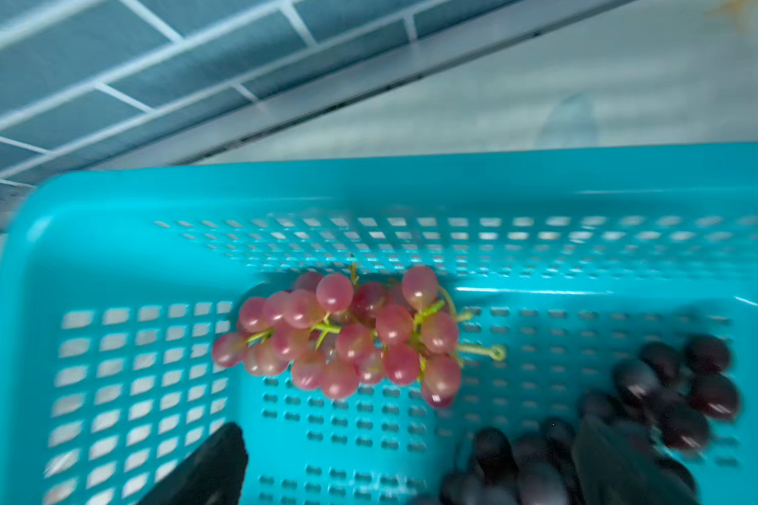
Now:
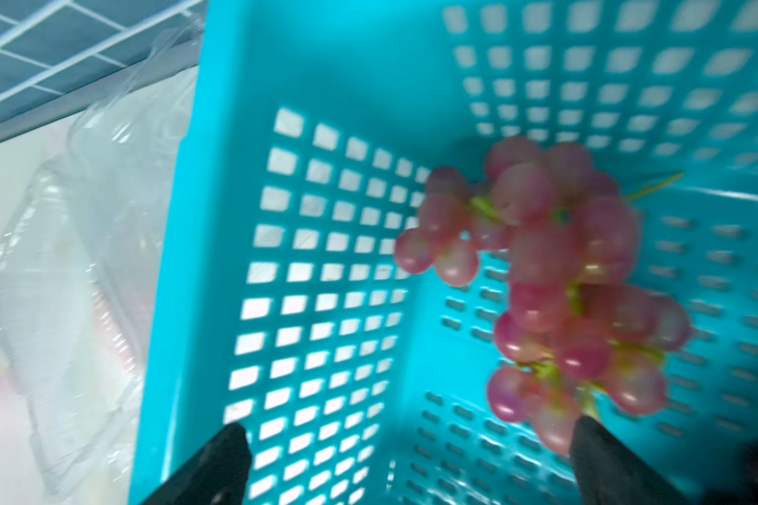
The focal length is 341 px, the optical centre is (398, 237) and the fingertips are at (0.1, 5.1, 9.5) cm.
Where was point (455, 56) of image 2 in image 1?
[208, 247]
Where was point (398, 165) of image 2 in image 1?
[196, 309]
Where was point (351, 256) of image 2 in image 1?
[159, 390]
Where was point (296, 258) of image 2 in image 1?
[99, 411]
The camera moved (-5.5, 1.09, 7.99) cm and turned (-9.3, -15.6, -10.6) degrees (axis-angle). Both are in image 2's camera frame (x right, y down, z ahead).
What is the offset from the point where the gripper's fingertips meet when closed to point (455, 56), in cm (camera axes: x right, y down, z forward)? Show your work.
Same point in image 1: (208, 247)
Lens distortion: small
With the camera's turn undone = (208, 247) rotated by (9.3, 15.6, 10.6) degrees = (320, 169)
Parallax in x = 320 - 455 = -135 px
Pixels from centre = 320 - 398 = -78 px
Depth = (focal length * move right - pixels from centre * move ahead) / parallax = (341 * (-5.5) - (-78) * 7.99) / (-135) = (-1875.5 - (-623.22)) / (-135) = -1252.28 / (-135) = 9.3 cm
Right of the camera: about 1.6 cm
Down from the camera: about -4.6 cm
From the fingertips = (right, down, depth) - fingertips = (1.6, -4.6, 9.3) - (0.1, 5.1, 9.5) = (1.5, -9.7, -0.2) cm
Between the fingers? no
